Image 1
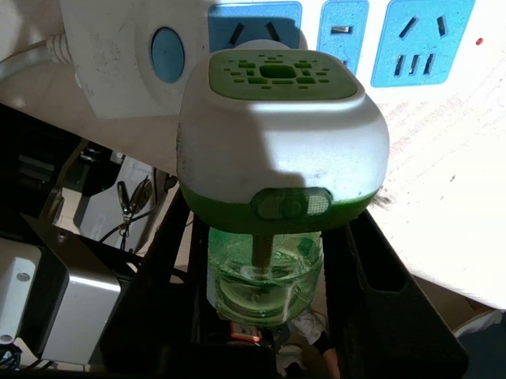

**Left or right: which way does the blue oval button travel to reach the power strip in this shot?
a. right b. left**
a.

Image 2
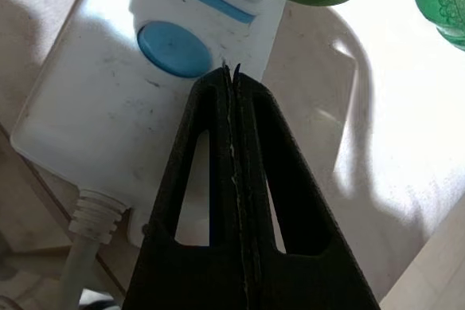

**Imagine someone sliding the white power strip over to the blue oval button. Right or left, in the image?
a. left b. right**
b.

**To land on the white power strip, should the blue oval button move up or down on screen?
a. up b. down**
b.

